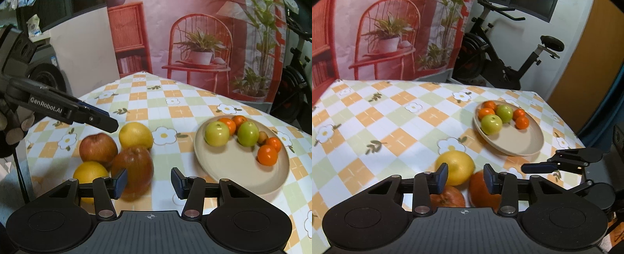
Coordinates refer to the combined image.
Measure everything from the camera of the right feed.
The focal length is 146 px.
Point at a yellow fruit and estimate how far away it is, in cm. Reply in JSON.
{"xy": [456, 167], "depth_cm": 19.8}
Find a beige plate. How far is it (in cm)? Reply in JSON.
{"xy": [524, 142], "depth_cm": 34.4}
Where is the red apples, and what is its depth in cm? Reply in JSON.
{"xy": [448, 197], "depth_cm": 16.2}
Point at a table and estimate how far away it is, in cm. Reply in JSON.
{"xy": [370, 125], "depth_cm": 26.8}
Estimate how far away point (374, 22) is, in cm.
44.8
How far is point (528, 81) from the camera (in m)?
1.34
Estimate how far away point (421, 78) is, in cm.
102.5
